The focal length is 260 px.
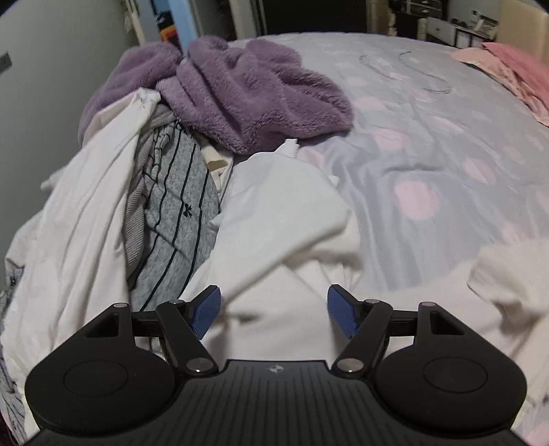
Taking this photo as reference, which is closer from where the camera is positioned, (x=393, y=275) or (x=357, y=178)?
(x=393, y=275)

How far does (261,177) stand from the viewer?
0.27 metres

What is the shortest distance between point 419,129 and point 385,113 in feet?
0.27

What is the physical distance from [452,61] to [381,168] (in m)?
1.01

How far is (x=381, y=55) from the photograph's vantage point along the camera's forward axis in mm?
751

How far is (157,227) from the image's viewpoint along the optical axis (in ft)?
0.87

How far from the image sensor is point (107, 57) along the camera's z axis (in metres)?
1.18

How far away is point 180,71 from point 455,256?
517mm

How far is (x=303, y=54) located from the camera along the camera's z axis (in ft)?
2.53

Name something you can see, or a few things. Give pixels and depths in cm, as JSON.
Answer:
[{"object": "purple fleece", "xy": [247, 92], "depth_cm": 35.4}, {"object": "bed", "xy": [429, 144], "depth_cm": 38.4}]

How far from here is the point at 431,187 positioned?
0.32 metres

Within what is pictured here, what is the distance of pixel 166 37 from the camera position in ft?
8.62

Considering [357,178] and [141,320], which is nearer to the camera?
[141,320]

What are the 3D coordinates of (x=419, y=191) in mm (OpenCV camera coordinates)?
(202, -53, 318)

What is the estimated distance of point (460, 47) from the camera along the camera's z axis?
102.4 cm

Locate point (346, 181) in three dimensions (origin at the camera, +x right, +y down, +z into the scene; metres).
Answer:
(0.095, -0.065, 0.335)

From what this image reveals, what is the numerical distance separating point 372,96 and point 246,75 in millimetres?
317

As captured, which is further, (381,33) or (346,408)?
(381,33)
